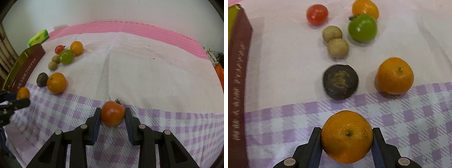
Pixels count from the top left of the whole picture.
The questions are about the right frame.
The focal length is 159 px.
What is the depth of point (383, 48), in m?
0.199
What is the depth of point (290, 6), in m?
0.226
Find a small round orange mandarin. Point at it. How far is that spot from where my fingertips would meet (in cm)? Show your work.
Where the fingertips would meet: at (346, 132), depth ≈ 13.1 cm
Small round orange mandarin: at (347, 136), depth ≈ 9.7 cm
Ahead = object depth - fingertip depth = 9.7 - 13.1 = -3.4 cm
Right of the fingertips ≈ 0.0 cm
Down from the fingertips ≈ -0.6 cm
Total distance = √(ahead² + right² + down²) = √((-3.4)² + 0.0² + (-0.6)²) = 3.5 cm
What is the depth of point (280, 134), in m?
0.145
